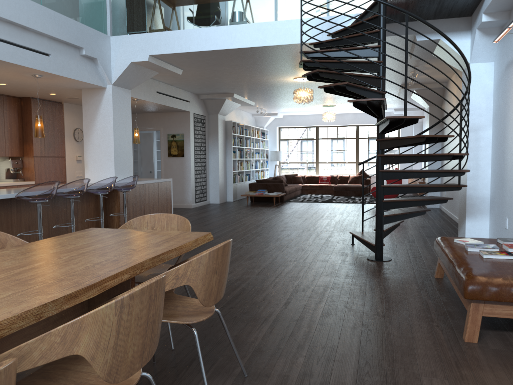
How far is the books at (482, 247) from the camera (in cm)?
386.4
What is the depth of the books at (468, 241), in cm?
418.5
